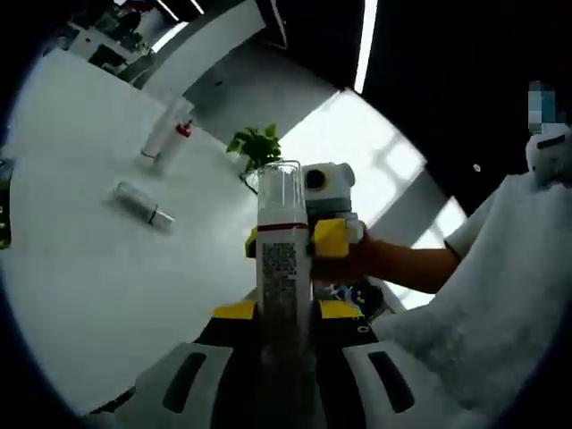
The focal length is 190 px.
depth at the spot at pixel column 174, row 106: 29.2 cm
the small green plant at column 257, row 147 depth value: 117.2 cm
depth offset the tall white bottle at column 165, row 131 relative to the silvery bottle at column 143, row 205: 7.1 cm
